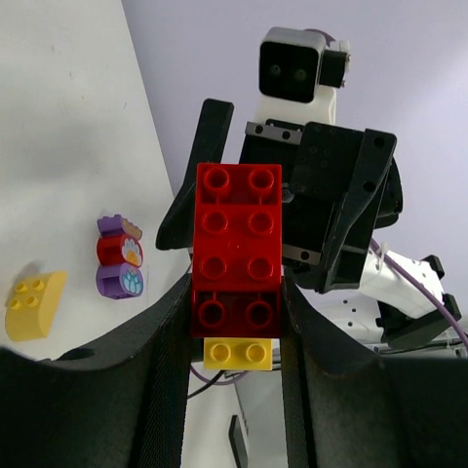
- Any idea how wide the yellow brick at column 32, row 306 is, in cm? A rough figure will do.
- 3 cm
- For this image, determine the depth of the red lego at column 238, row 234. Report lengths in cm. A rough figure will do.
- 14 cm
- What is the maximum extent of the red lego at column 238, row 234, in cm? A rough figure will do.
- 6 cm
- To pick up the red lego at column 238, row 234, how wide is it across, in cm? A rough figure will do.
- 3 cm
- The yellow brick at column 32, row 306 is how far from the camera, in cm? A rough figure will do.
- 31 cm
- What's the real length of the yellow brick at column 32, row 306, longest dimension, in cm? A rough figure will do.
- 6 cm
